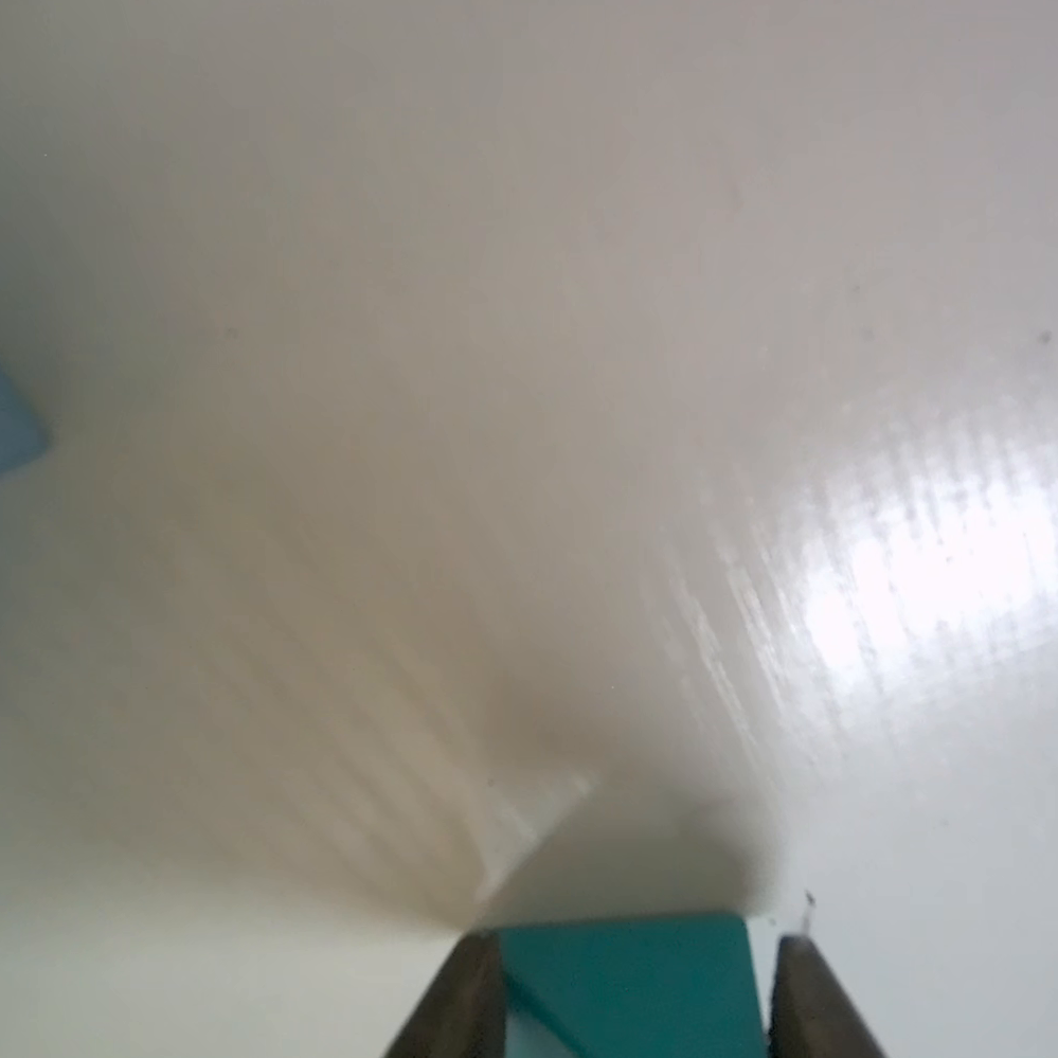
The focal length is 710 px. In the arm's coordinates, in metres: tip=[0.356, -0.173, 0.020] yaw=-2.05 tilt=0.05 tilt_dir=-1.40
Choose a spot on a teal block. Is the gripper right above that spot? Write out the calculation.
Teal block: pixel (677, 1052)
Spot straight below the gripper: (636, 955)
Gap right in the image ≈ 0.003 m
Gap up in the image ≈ 0.006 m (measured parallel to the ground, though from here the point appears below the landing spot)
Image right, in the arm's axes = (cos(yaw), sin(yaw)) = (cos(-2.05), sin(-2.05)) = (-0.461, -0.887)
Image up, in the arm's axes = (-sin(yaw), cos(yaw)) = (0.887, -0.461)
Move = gap right × image right + gap up × image up = 0.003 × (-0.461, -0.887) + 0.006 × (0.887, -0.461) = (0.004, -0.005) m
Goal = tip + move = (0.356, -0.173) + (0.004, -0.005) = (0.360, -0.178) m
Distance to move = √(0.004² + (-0.005)²) = 0.006 m
Lined up (within 0.02 m)? 0.006 < 0.02, so yes
